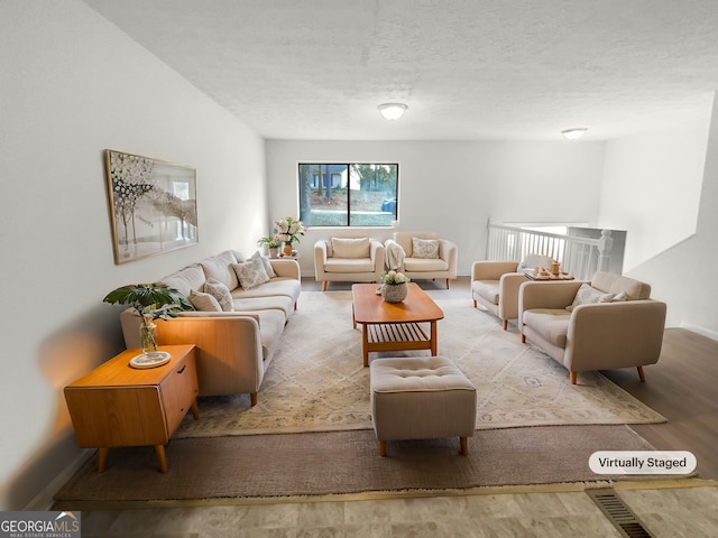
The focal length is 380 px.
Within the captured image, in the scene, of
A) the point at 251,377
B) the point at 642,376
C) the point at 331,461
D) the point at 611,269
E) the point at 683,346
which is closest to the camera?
the point at 331,461

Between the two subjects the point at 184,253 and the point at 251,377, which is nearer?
the point at 251,377

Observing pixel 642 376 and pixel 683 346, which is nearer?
pixel 642 376

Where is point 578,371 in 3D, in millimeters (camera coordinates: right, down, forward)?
(1790, 838, 3119)

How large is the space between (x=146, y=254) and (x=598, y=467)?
10.8 feet

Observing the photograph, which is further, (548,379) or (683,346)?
(683,346)

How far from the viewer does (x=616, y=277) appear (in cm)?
340

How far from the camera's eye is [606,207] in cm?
702

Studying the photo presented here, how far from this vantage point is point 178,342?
2.53 m

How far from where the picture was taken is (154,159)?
2986 mm

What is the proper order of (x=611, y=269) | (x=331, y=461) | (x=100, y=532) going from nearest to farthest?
(x=100, y=532)
(x=331, y=461)
(x=611, y=269)

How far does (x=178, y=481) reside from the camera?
2043mm

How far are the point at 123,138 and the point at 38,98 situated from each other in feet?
2.41

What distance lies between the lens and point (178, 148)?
349 centimetres

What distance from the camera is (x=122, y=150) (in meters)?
2.61

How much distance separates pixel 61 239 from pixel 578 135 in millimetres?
6417

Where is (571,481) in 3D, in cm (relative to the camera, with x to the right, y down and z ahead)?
(113, 113, 203)

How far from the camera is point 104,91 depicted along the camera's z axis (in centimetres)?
242

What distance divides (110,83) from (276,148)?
4544mm

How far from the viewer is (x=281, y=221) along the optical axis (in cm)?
618

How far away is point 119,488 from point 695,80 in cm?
533

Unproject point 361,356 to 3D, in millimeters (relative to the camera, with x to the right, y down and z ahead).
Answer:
(26, 827, 3588)

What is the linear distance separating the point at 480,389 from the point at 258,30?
9.81 feet
